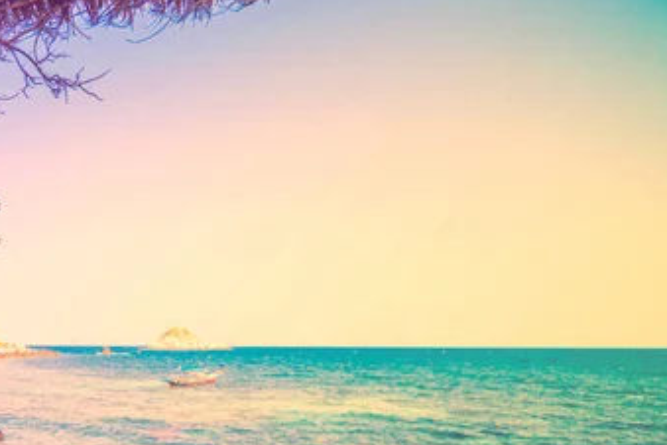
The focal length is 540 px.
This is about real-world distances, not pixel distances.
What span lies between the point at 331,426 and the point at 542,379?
47.5m

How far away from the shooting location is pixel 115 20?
236 centimetres

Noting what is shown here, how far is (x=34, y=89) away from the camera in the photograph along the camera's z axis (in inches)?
98.2

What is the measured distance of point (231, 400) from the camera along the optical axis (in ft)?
115

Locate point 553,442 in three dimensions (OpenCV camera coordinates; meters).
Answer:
(8.88, 9.22, 24.79)

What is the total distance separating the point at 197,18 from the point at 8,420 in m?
27.5

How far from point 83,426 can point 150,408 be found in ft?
24.5

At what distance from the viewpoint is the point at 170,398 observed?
3547 cm

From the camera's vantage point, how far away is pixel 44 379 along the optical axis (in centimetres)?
5079

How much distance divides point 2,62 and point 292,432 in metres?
22.8

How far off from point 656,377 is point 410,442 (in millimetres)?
59684

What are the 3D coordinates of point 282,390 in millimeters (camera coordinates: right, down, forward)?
(-4567, 13797, 44114)

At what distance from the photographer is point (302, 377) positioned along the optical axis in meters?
63.0

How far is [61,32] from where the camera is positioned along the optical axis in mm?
2327

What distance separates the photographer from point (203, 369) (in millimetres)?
76935

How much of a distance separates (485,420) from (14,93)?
31.3m

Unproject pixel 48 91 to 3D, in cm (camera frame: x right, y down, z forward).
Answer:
(-148, -68, 254)

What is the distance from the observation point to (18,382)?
148 feet
